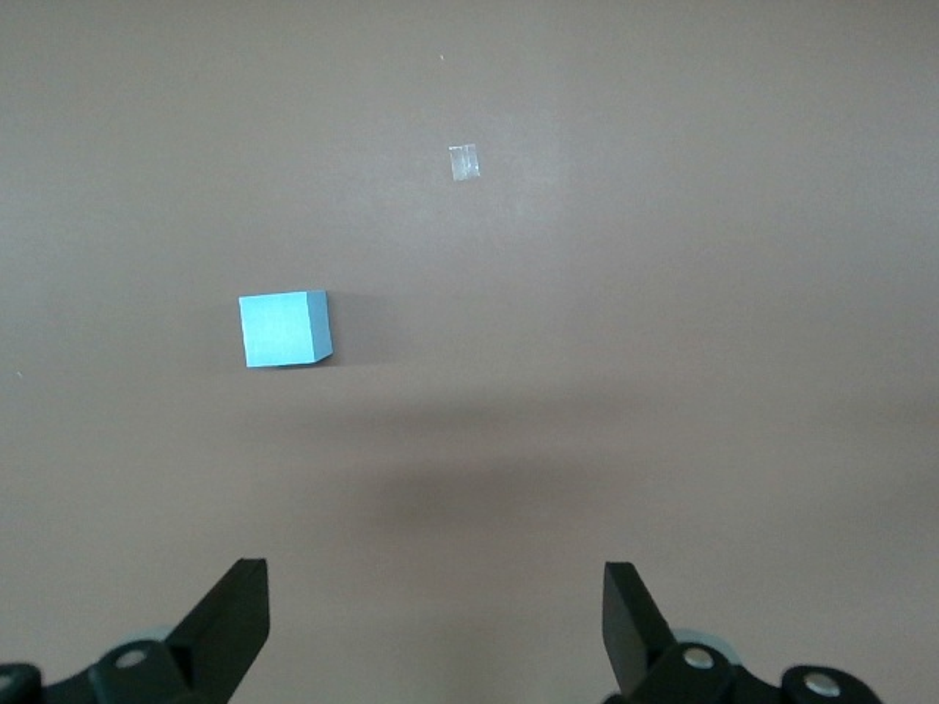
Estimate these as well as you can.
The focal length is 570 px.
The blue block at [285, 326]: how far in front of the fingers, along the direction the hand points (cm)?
33 centimeters more.

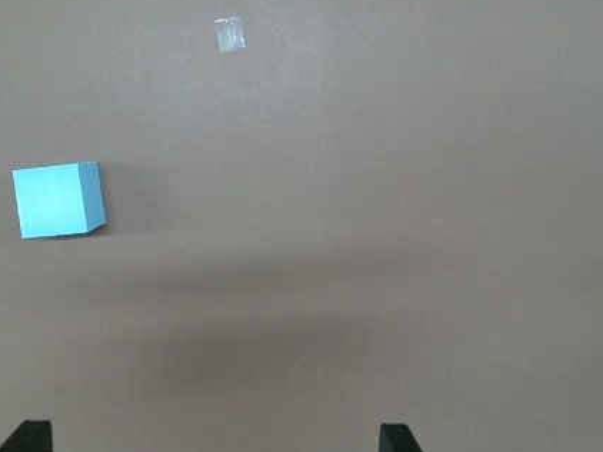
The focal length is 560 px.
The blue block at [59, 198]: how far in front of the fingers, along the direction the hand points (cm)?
33 centimeters more.

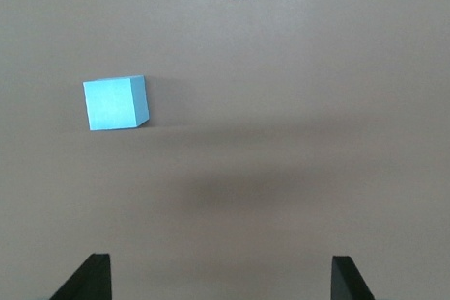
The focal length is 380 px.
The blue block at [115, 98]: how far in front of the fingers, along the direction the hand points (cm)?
30 centimeters more.

